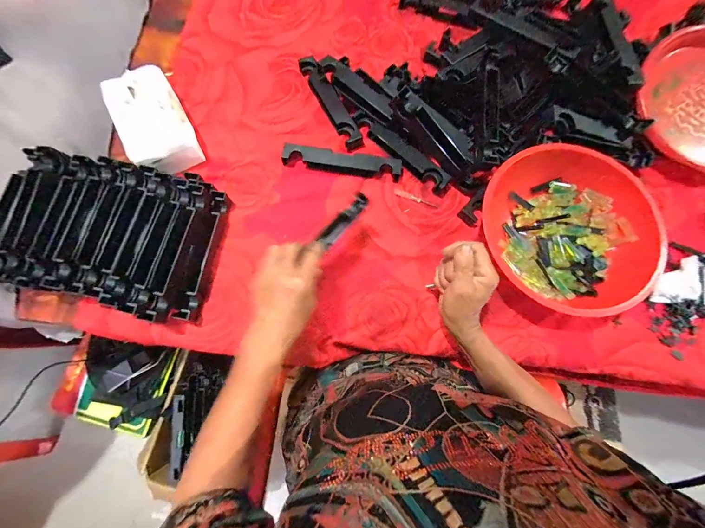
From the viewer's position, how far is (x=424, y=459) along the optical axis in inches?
8.43

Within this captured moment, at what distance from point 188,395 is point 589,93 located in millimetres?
953

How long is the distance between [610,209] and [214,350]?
0.633 meters

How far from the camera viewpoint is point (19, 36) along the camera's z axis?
57.6 centimetres

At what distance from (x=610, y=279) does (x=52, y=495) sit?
1617mm

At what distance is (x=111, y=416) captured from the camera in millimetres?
789

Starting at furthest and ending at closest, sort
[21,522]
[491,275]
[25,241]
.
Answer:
[21,522], [25,241], [491,275]

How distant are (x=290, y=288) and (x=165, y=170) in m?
0.316

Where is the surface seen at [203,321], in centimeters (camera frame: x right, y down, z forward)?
(-21.5, 8.3, 43.0)

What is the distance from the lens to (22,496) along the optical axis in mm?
922

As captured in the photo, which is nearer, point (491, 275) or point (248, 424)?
point (248, 424)

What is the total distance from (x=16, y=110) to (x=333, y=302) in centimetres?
65.8

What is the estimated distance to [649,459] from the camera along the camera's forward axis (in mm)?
909

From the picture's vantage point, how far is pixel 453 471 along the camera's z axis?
20.2 centimetres

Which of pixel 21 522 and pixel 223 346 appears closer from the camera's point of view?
pixel 223 346

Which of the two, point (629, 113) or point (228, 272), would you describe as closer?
point (228, 272)

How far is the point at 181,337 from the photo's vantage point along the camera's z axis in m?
0.423

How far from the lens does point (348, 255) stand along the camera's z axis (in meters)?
0.464

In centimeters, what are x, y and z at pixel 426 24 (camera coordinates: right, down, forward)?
(14.8, -47.7, 59.5)

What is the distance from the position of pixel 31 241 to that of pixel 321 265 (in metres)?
0.389

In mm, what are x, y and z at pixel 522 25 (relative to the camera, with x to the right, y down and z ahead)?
(288, -406, 507)

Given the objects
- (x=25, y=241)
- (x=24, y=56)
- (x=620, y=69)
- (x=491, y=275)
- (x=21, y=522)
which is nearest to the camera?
(x=491, y=275)

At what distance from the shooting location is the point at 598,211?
1.545ft
